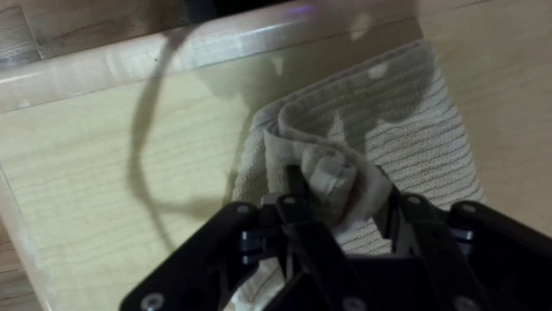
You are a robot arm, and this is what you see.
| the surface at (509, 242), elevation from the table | 3.9in. |
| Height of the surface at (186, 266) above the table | 4.4in. |
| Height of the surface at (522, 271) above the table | 4.1in. |
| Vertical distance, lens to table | 7.6in. |
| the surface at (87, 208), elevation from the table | 0.0in. |
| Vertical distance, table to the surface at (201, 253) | 4.2in. |
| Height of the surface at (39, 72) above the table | 0.0in. |
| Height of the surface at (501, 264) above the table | 3.8in. |
